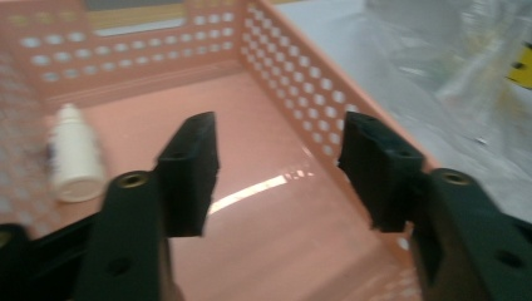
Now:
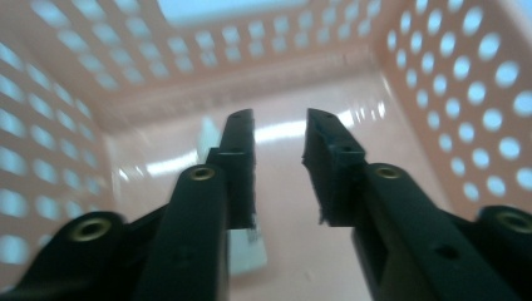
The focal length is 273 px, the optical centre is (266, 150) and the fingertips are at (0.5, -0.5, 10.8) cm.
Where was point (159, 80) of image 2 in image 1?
[89, 79]
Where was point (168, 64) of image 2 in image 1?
[98, 66]
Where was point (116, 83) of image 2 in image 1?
[56, 78]
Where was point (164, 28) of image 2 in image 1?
[94, 37]
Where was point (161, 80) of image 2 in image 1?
[90, 79]
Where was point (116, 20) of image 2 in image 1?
[60, 28]
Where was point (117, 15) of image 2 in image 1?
[61, 25]
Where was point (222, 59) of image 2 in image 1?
[136, 64]
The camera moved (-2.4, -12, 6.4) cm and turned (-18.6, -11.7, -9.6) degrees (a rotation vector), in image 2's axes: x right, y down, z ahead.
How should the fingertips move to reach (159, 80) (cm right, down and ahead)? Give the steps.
In image 1: (89, 79)
Lens distortion: small
Corrected for the turn = (89, 79) rotated by (18.6, 11.7, 9.6) degrees = (161, -41)
Shift in y = -41 - 80 = -121 px
Pixels from centre = -41 - 150 = -191 px
Depth = (focal length · move down - pixels from centre · move ahead) / shift = (273 · (-12) - (-191) · 6.4) / (-121) = (-3276 - (-1222.4)) / (-121) = -2053.6 / (-121) = 17.0 cm
Right of the camera = (x - centre x) · depth / focal length = (159 - 266) · 17.0 / 273 = -6.7 cm
Down from the camera = (y - centre y) · depth / focal length = (80 - 150) · 17.0 / 273 = -4.4 cm
From the fingertips = (right, down, depth) - fingertips = (-6.7, -4.4, 17.0) - (0.5, -0.5, 10.8) = (-7.2, -3.9, 6.2) cm
Between the fingers? no
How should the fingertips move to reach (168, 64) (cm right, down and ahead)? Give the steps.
In image 1: (98, 66)
Lens distortion: small
Corrected for the turn = (98, 66) rotated by (18.6, 11.7, 9.6) degrees = (169, -57)
Shift in y = -57 - 64 = -121 px
Pixels from centre = -57 - 150 = -207 px
Depth = (focal length · move down - pixels from centre · move ahead) / shift = (273 · (-12) - (-207) · 6.4) / (-121) = (-3276 - (-1324.8)) / (-121) = -1951.2 / (-121) = 16.1 cm
Right of the camera = (x - centre x) · depth / focal length = (168 - 266) · 16.1 / 273 = -5.8 cm
Down from the camera = (y - centre y) · depth / focal length = (64 - 150) · 16.1 / 273 = -5.1 cm
From the fingertips = (right, down, depth) - fingertips = (-5.8, -5.1, 16.1) - (0.5, -0.5, 10.8) = (-6.3, -4.6, 5.3) cm
Between the fingers? no
